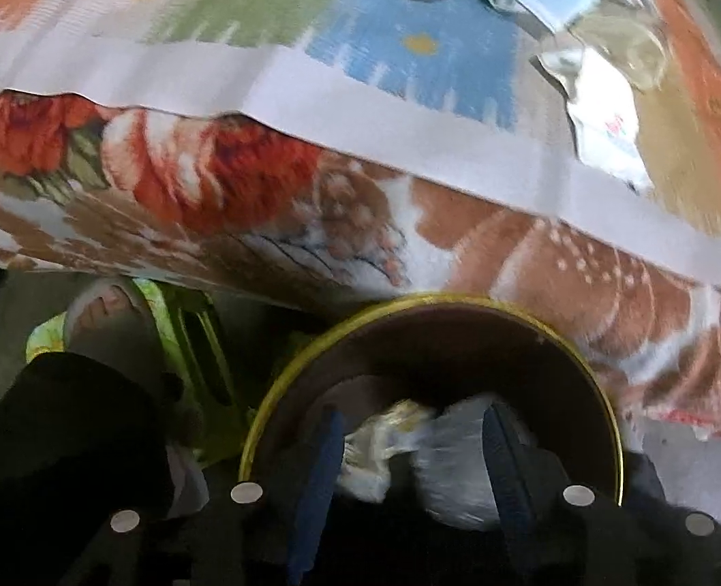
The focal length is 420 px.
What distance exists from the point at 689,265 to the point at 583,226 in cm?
9.3

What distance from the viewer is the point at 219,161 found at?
18.5 centimetres

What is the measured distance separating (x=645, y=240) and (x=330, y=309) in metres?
0.20

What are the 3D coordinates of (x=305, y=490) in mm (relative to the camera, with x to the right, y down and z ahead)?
(-12, 40, 79)

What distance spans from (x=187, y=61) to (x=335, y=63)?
0.256ft

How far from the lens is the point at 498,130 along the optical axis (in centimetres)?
20.1

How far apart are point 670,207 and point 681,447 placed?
99.1 cm

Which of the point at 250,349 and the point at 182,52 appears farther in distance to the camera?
the point at 250,349

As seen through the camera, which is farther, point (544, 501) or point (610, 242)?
point (610, 242)

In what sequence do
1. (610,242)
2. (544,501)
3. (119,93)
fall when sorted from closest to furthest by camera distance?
(544,501)
(119,93)
(610,242)

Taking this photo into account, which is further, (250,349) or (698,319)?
(250,349)

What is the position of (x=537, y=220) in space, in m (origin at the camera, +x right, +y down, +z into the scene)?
(0.088, -0.038, 0.196)

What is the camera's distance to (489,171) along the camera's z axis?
0.637 ft

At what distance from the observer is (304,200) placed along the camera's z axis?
0.19m

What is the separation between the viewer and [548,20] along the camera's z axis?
208 millimetres

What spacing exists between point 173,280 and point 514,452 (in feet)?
1.34

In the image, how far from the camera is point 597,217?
7.81 inches

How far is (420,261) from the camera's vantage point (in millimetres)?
207

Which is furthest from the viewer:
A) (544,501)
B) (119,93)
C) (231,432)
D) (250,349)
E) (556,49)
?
(250,349)

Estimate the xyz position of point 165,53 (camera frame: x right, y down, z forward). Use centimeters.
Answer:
(-10.8, -12.8, 18.0)

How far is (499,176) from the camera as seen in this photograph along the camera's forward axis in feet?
0.64

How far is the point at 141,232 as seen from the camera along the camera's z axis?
0.24 metres

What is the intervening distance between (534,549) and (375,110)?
0.19 meters
